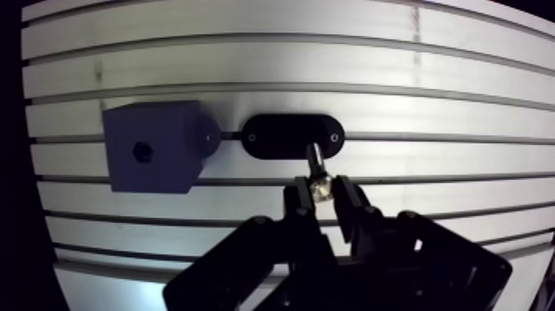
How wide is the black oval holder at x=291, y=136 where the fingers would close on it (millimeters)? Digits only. 45
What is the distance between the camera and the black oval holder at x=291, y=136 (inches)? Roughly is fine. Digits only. 12
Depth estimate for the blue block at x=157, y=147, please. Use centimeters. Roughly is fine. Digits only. 26
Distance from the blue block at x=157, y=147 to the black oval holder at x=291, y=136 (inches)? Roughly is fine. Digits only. 5
